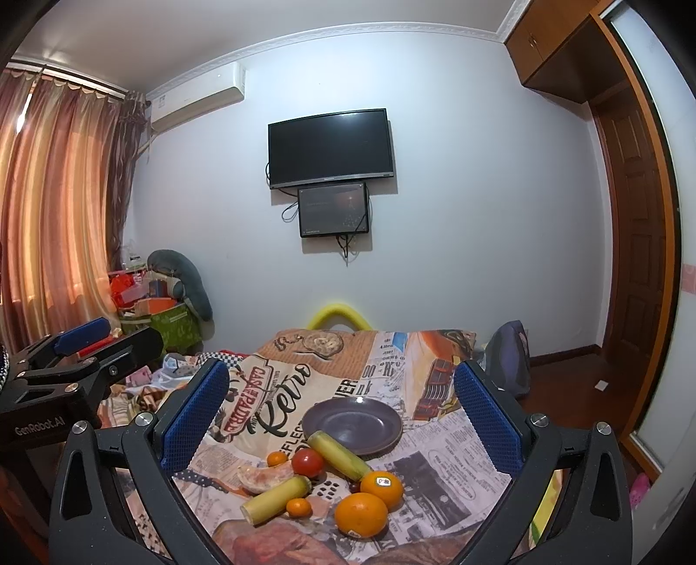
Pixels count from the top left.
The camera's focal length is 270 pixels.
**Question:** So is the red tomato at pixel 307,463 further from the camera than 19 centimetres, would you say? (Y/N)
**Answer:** Y

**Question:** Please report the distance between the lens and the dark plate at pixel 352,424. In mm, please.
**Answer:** 487 millimetres

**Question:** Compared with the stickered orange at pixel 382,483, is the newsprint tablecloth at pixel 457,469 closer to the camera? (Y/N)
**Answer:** N

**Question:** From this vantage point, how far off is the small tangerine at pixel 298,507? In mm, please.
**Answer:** 263 millimetres

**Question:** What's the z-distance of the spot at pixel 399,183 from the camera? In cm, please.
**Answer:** 143.0 centimetres

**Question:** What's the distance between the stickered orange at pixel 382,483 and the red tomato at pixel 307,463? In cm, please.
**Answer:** 11.4 centimetres

